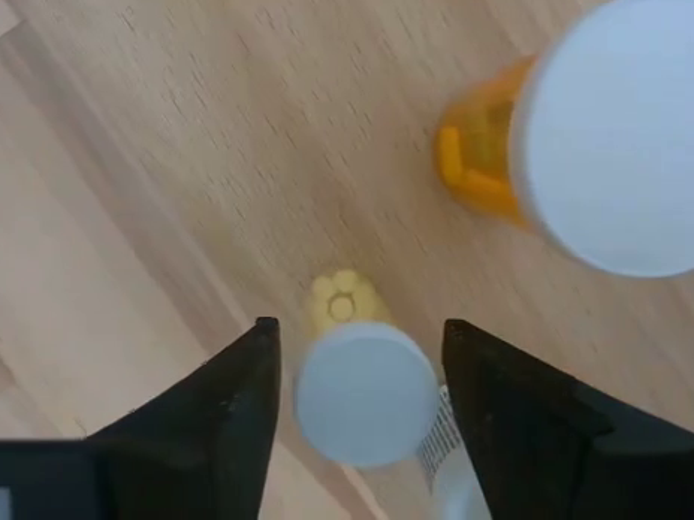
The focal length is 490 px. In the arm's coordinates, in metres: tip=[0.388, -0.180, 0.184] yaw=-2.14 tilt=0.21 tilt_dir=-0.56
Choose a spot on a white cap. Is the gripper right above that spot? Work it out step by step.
White cap: at (367, 395)
Going straight down, the gripper lands at: (370, 335)
Error right in the image ≈ -0.002 m
Error up in the image ≈ -0.004 m
Image right, in the arm's axes = (cos(yaw), sin(yaw)) = (cos(-2.14), sin(-2.14)) = (-0.539, -0.842)
Image up, in the arm's axes = (-sin(yaw), cos(yaw)) = (0.842, -0.539)
Move = error right * image right + error up * image up = -0.002 * (-0.539, -0.842) + (-0.004) * (0.842, -0.539) = (-0.002, 0.004) m
Goal = tip + move = (0.388, -0.180) + (-0.002, 0.004) = (0.386, -0.176) m
Length of the move = sqrt((-0.002)^2 + 0.004^2) = 0.004 m
Lined up (within 0.02 m)? 0.004 < 0.02, so yes
